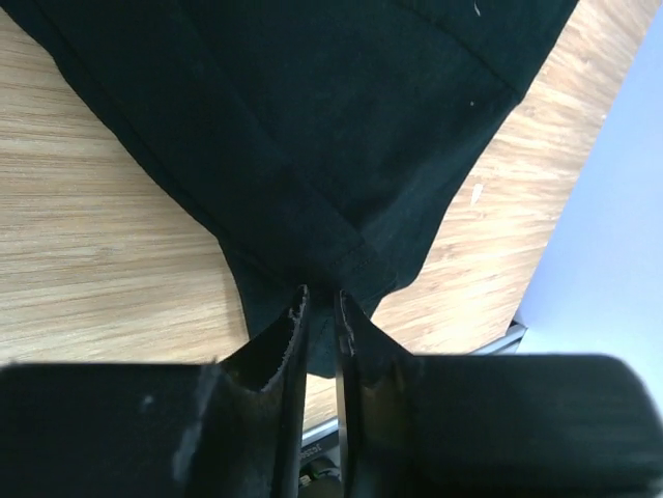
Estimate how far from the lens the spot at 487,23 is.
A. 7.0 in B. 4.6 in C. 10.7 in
A
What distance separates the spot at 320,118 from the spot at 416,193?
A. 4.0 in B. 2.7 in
B
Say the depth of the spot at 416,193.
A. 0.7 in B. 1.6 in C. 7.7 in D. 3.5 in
C
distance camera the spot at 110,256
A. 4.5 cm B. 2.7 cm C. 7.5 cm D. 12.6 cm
D
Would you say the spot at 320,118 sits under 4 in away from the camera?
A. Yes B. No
B
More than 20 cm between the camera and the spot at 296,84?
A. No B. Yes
A
